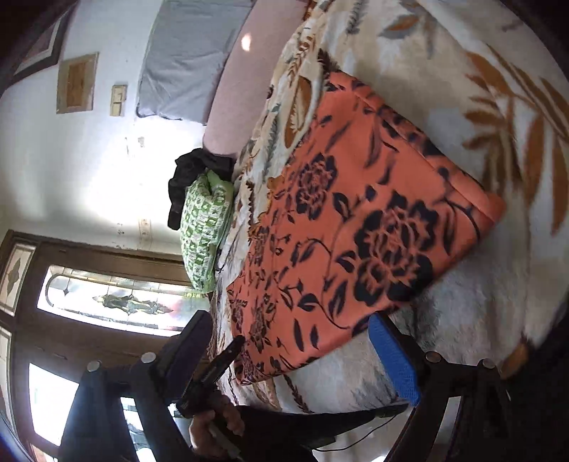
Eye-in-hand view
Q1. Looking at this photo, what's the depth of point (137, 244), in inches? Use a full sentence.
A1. Point (137, 244) sits 52.9 in from the camera.

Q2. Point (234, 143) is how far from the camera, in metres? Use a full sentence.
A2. Relative to the camera, point (234, 143) sits at a depth of 0.683 m.

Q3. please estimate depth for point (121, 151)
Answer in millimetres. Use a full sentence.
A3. The z-distance from the camera to point (121, 151) is 835 mm.

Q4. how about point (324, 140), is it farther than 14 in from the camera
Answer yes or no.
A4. no

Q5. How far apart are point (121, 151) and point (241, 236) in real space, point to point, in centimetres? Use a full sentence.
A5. The direct distance between point (121, 151) and point (241, 236) works out to 93.3 cm.

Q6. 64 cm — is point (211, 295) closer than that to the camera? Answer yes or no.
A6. no

